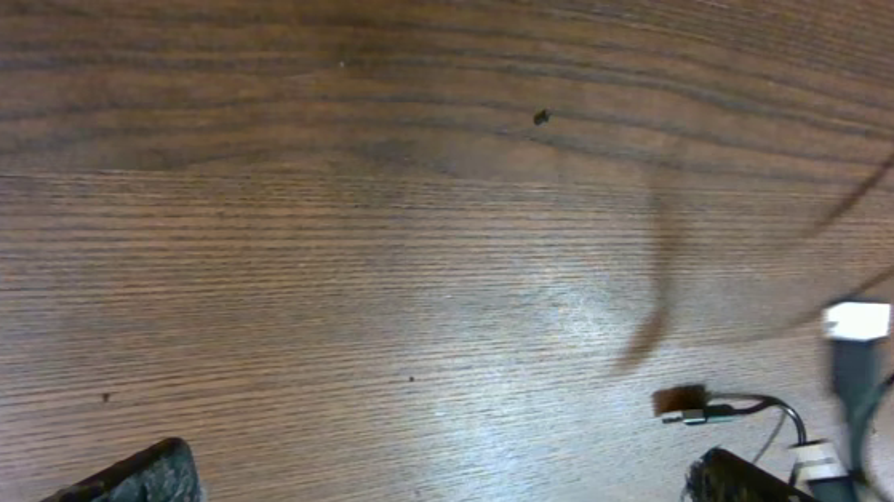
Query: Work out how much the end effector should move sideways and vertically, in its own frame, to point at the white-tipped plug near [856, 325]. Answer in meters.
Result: Right 0.196 m, down 0.055 m
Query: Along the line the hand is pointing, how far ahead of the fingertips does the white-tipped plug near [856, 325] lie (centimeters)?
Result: 14.8 cm
